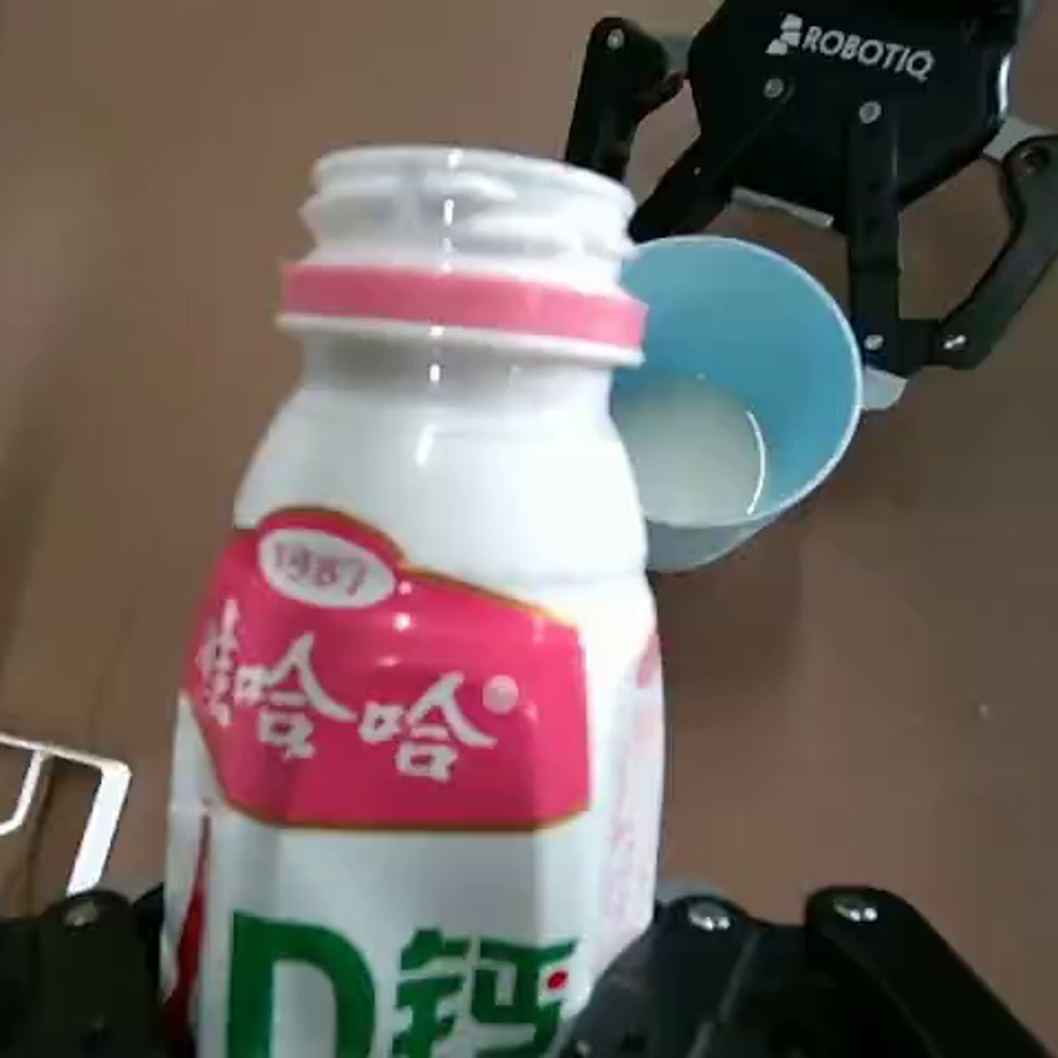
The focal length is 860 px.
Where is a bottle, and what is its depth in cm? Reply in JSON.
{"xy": [422, 728], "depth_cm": 7.6}
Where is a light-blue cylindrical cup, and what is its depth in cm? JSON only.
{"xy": [739, 408], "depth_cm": 25.9}
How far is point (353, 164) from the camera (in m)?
0.082
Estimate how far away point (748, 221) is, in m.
0.303
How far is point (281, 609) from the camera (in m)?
0.078
